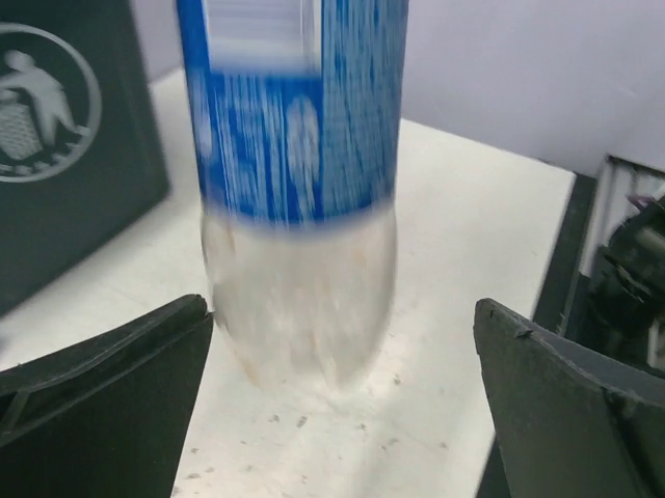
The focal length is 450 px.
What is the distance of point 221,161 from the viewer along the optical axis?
4.28 inches

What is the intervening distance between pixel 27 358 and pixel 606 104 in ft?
2.53

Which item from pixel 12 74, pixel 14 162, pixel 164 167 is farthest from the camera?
pixel 164 167

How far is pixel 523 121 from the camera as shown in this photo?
0.69 meters

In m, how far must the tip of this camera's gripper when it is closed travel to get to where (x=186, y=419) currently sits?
0.06

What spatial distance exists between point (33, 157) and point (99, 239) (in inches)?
5.30

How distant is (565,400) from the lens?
7.9cm

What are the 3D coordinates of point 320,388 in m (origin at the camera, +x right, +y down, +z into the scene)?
(-0.011, 0.131, 0.420)

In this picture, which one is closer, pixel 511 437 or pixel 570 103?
pixel 511 437

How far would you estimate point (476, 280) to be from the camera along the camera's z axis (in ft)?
1.66

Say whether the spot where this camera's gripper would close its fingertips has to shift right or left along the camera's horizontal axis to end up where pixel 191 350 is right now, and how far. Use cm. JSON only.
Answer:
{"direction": "left", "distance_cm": 4.3}

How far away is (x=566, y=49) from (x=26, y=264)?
0.70 m

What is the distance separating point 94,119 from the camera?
439mm

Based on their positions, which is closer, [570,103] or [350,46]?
[350,46]

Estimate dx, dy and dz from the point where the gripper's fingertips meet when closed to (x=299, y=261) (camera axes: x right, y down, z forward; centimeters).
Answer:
(-1.1, -1.5, -2.8)

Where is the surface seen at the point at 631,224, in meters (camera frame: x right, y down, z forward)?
(0.262, -0.021, 0.379)

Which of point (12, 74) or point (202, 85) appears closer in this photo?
point (202, 85)

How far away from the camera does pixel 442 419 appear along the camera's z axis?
1.309 feet

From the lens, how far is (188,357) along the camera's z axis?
5.09 inches

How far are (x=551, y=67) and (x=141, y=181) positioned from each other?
571 millimetres

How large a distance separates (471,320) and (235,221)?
402 mm

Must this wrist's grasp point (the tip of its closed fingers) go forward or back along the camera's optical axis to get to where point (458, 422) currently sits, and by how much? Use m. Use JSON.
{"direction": "forward", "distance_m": 0.248}

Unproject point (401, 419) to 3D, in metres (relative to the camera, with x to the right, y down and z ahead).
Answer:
(0.062, 0.154, 0.399)

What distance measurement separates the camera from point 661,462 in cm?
5.4

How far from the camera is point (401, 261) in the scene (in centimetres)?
52.6

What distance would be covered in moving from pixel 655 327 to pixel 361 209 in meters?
0.49

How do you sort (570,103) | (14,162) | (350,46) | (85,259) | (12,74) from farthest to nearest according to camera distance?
1. (570,103)
2. (85,259)
3. (14,162)
4. (12,74)
5. (350,46)
